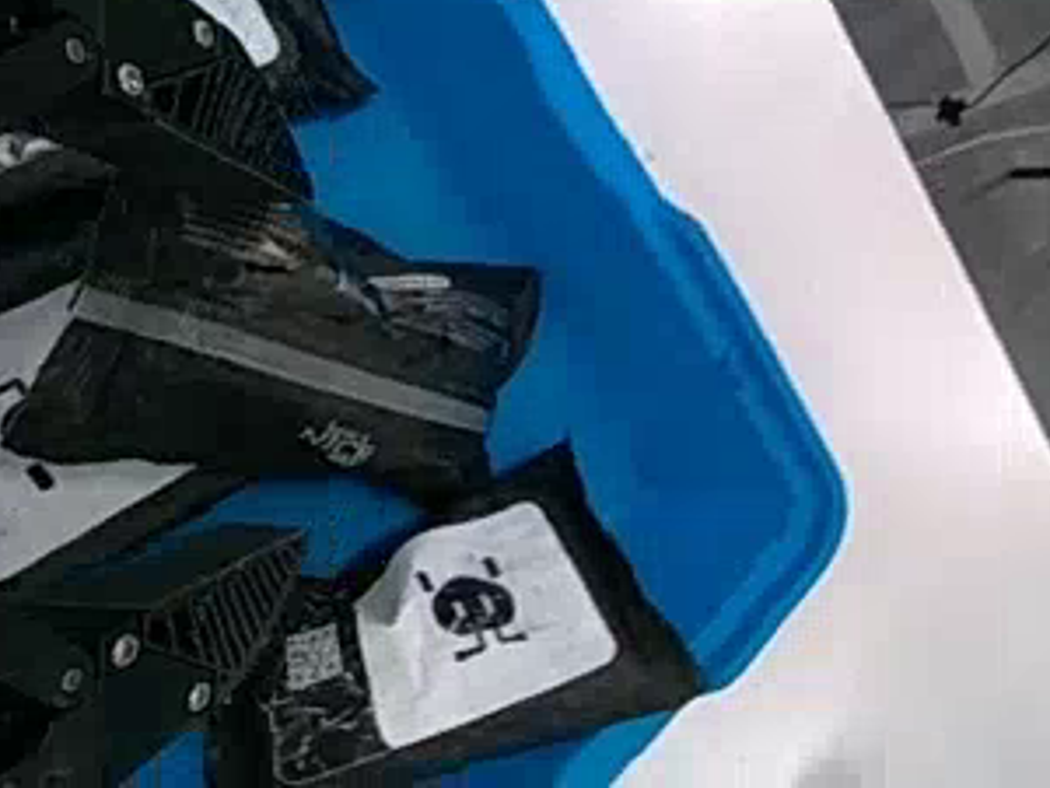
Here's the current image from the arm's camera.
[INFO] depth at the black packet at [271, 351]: 183 mm
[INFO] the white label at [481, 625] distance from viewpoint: 205 mm
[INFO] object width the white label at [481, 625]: 63 mm
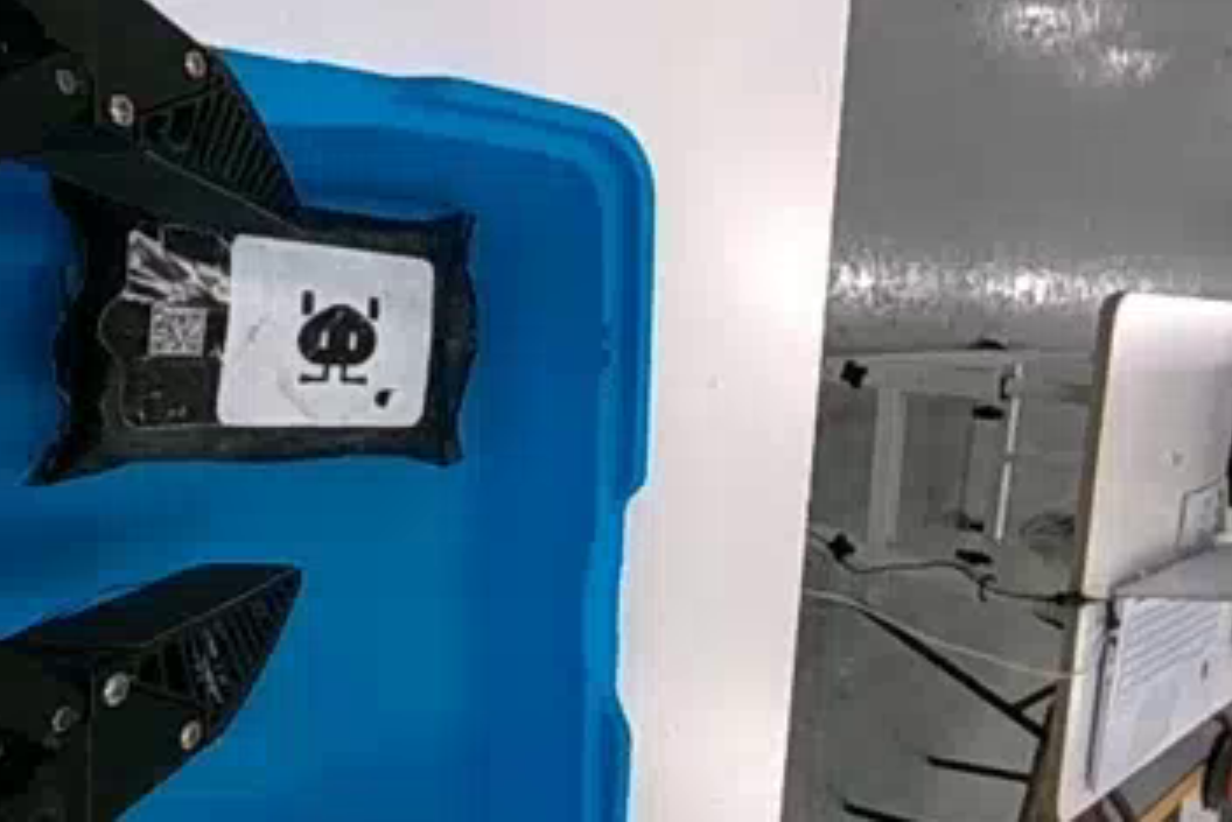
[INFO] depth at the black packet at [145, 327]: 195 mm
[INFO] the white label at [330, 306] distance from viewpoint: 227 mm
